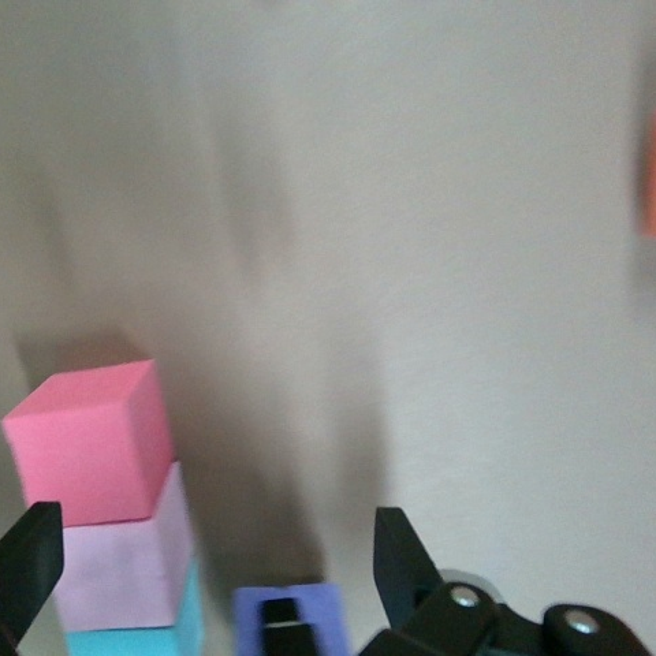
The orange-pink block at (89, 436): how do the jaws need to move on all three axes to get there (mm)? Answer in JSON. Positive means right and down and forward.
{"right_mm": -64, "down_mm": -9, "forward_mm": 76}
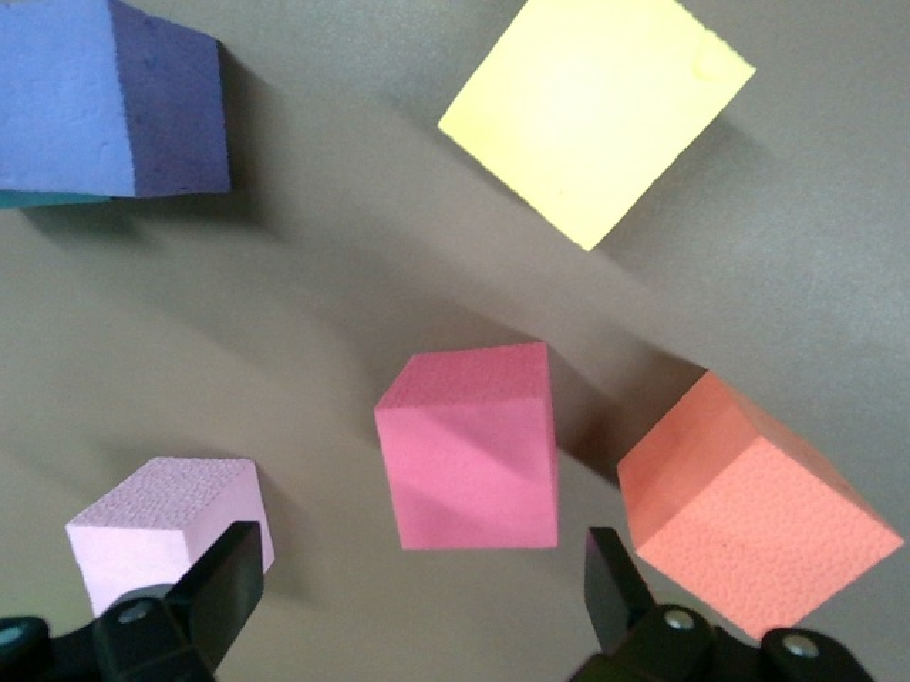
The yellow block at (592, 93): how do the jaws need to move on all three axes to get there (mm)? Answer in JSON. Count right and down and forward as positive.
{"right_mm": 47, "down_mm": -133, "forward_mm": -2}
